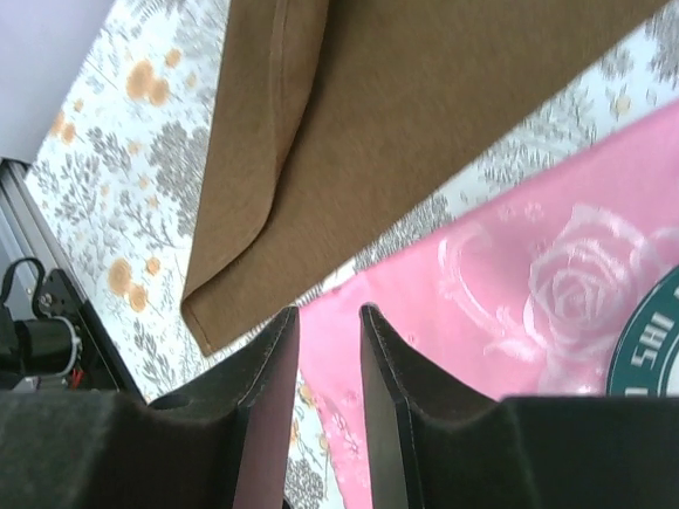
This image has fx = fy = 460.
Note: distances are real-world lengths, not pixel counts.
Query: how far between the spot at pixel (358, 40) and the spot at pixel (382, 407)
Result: 34.3 centimetres.
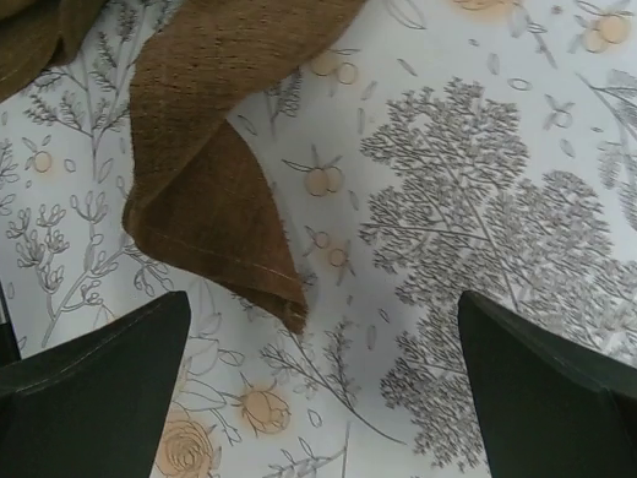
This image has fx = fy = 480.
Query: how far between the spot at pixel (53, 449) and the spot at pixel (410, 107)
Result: 15.6 centimetres.
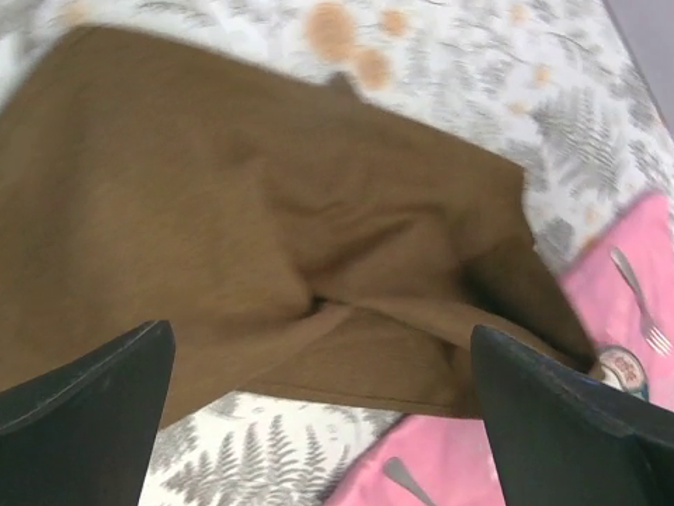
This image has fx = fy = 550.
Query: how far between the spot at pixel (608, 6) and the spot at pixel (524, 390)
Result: 55.3 centimetres.
